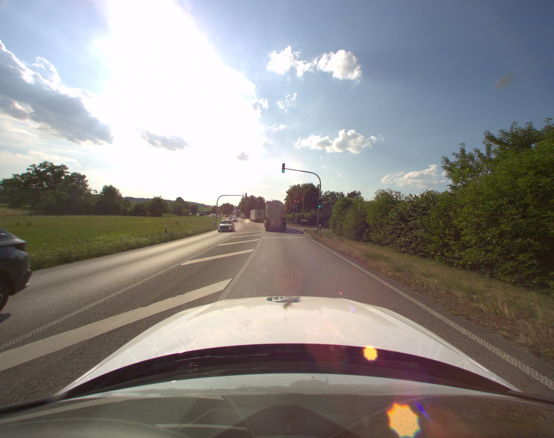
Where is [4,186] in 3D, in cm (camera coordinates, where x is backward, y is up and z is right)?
(-5507, 817, -7339)

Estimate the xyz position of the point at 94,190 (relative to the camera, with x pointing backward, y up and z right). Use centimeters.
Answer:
(-5807, 760, -5229)

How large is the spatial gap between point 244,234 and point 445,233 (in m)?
16.7

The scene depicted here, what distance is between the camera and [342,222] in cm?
1790

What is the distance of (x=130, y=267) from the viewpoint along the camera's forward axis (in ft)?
22.2

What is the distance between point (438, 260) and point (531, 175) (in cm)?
359

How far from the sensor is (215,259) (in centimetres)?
794

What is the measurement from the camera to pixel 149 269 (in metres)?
6.27

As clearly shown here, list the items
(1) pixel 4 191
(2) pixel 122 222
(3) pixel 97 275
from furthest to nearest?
(1) pixel 4 191, (2) pixel 122 222, (3) pixel 97 275

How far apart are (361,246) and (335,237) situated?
5266 mm

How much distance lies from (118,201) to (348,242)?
7576cm

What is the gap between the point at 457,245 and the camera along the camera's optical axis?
257 inches

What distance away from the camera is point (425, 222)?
7.98 meters

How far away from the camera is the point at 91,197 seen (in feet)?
185

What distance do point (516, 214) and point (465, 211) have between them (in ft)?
3.20

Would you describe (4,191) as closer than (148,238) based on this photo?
No

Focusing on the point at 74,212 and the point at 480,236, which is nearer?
the point at 480,236

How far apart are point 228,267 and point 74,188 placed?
66.6 metres

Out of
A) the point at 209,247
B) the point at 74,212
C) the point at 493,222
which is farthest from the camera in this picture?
the point at 74,212

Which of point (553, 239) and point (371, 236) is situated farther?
point (371, 236)

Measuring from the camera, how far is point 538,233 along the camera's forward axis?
446 centimetres

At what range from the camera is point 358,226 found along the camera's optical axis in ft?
46.1

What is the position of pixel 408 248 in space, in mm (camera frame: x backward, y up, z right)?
(-8986, -1302, 5522)
